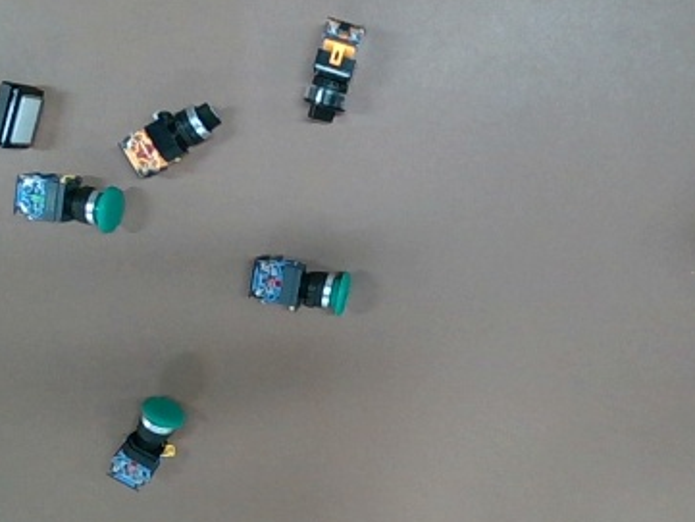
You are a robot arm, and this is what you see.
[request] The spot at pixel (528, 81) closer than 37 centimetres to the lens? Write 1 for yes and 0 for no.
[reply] 0
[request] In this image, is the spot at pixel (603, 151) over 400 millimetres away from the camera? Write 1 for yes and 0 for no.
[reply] 1
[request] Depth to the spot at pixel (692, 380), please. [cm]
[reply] 62.8 centimetres
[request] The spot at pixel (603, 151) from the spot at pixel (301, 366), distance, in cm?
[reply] 31.2 centimetres
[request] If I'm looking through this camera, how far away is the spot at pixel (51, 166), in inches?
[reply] 24.8 inches
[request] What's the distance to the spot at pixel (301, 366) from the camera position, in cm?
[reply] 64.9 centimetres
